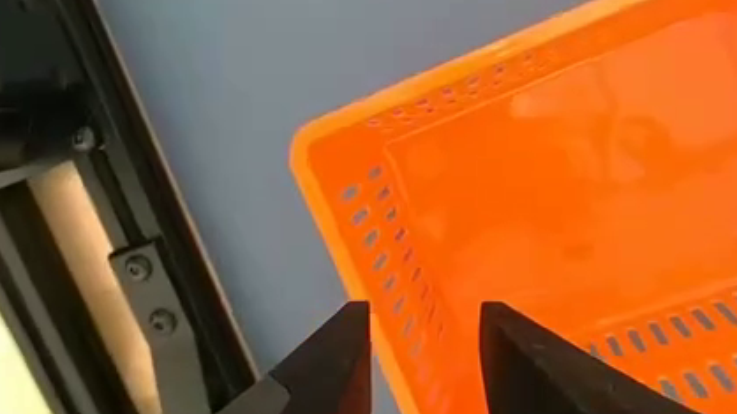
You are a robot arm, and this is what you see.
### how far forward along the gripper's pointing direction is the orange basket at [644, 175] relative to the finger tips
About 84 millimeters.

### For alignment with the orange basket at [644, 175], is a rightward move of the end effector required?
Yes.

